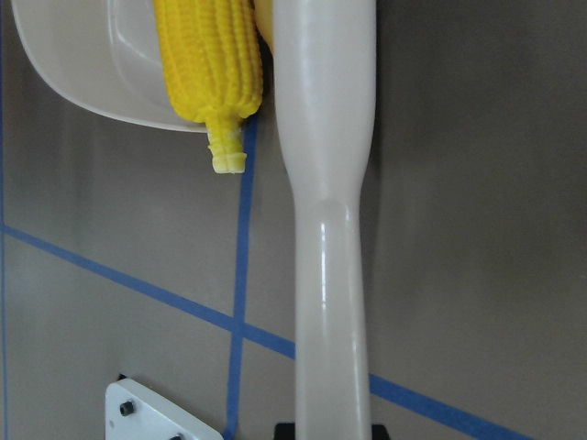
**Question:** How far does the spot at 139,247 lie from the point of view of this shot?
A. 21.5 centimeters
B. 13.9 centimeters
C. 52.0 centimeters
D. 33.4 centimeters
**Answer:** D.

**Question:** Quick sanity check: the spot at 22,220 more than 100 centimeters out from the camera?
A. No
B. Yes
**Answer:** A.

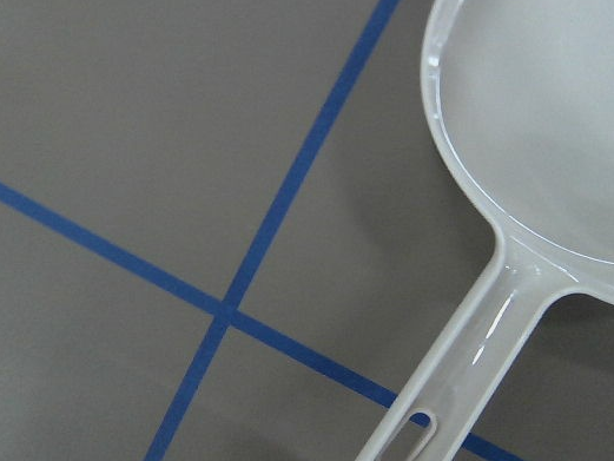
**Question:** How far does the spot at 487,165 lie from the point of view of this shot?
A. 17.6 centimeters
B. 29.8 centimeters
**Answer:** B.

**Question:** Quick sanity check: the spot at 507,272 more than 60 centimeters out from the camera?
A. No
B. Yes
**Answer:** A.

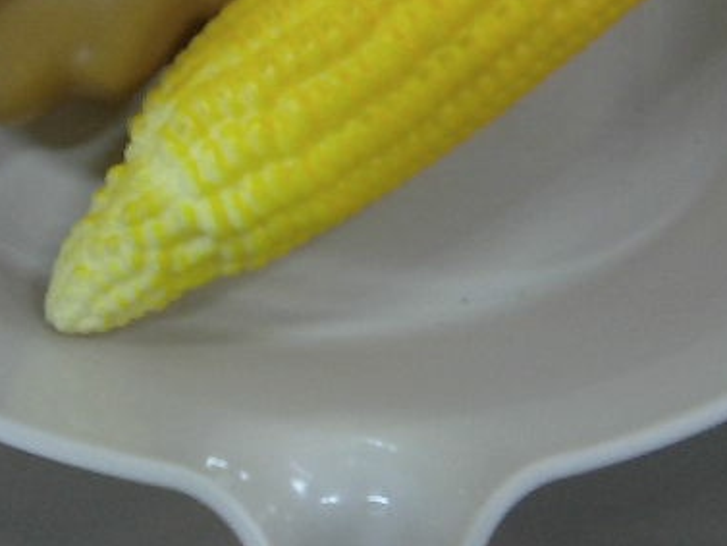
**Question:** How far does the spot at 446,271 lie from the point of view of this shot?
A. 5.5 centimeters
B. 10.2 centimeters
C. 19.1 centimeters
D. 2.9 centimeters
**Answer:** C.

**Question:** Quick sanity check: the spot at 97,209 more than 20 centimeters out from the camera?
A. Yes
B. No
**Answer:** B.

